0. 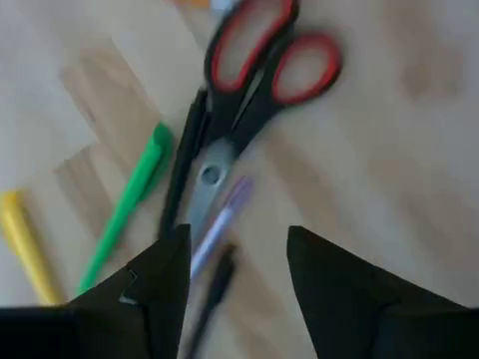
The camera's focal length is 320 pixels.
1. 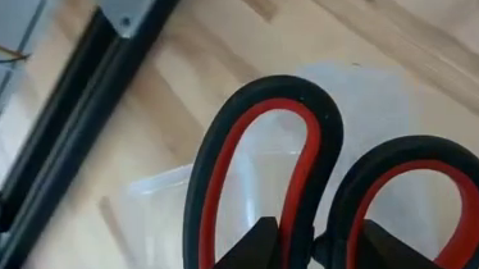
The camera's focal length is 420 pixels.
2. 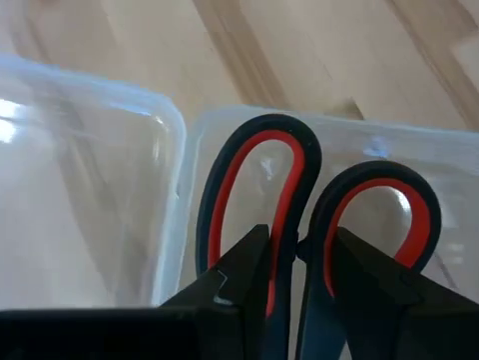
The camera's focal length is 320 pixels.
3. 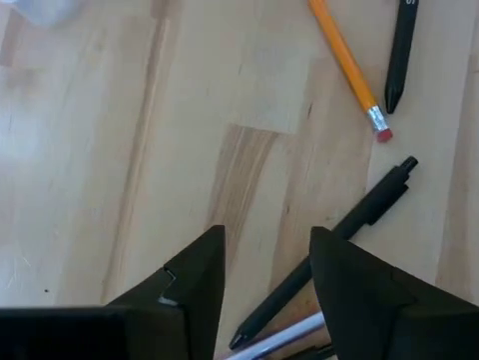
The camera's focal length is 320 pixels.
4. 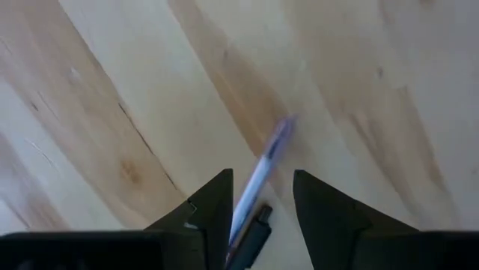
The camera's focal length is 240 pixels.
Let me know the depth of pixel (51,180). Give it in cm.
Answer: The depth is 13.2 centimetres.
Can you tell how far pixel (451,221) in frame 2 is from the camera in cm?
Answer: 11.7 centimetres from the camera.
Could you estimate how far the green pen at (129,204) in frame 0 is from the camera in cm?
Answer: 20.8 centimetres, roughly.
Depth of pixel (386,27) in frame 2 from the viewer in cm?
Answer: 13.0 centimetres, roughly.
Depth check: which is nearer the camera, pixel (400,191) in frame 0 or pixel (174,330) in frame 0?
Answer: Pretty sure it's pixel (174,330) in frame 0.
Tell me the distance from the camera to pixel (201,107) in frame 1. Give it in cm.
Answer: Maybe 31.1 centimetres.
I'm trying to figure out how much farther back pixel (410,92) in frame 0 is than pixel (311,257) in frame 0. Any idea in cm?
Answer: The gap is 11.7 centimetres.
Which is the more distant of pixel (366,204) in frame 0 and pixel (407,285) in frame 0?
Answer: That's pixel (366,204) in frame 0.
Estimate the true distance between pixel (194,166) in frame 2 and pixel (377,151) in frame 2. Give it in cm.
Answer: Estimated: 8.0 centimetres.
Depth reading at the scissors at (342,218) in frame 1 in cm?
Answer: I'd say 10.0 centimetres.
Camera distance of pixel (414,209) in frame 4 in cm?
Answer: 15.1 centimetres, roughly.
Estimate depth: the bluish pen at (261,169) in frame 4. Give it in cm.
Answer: Roughly 13.8 centimetres.
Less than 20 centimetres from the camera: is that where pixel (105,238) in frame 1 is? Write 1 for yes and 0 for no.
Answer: 0
